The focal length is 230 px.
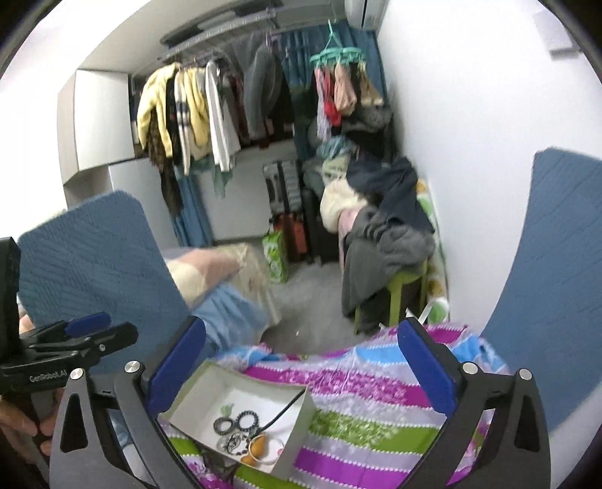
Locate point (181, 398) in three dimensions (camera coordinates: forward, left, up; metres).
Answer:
(0.354, 0.238, -0.300)

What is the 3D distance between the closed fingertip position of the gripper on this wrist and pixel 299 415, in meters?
0.289

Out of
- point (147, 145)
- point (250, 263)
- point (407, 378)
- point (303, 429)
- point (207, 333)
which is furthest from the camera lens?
point (147, 145)

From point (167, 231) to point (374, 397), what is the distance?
2.683 metres

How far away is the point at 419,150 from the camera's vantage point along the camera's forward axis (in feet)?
3.338

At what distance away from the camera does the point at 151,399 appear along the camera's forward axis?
0.184 feet

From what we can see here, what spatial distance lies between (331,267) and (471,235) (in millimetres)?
1248

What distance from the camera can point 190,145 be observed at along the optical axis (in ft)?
4.206

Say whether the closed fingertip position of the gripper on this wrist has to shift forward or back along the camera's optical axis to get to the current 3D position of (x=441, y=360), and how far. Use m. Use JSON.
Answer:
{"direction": "back", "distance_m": 0.059}

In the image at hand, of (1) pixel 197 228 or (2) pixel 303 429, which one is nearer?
(2) pixel 303 429

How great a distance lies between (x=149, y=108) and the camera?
3.656ft

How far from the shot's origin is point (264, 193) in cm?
231.8

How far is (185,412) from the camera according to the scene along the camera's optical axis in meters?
0.349

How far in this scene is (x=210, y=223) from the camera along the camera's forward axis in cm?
259.5

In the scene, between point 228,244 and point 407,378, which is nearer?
point 407,378

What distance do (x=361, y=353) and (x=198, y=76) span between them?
1698mm

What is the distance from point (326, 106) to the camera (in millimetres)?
1068

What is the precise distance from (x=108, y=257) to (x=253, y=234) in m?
2.259

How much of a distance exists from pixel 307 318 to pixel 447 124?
1199 mm

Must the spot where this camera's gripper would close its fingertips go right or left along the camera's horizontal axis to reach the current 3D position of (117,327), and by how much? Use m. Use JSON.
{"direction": "left", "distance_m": 0.142}

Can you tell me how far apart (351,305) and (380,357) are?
1.867ft

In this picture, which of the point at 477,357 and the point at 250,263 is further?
the point at 250,263

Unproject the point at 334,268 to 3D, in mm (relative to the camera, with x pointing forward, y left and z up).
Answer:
(1762, -273, -136)

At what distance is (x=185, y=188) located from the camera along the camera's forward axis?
2.241 m

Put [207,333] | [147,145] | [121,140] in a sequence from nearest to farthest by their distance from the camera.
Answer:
[207,333] → [147,145] → [121,140]

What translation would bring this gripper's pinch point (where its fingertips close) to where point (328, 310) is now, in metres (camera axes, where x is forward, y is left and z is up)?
(1.208, -0.172, -0.319)

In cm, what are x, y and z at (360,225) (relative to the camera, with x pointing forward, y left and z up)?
(92.0, -25.0, 10.4)
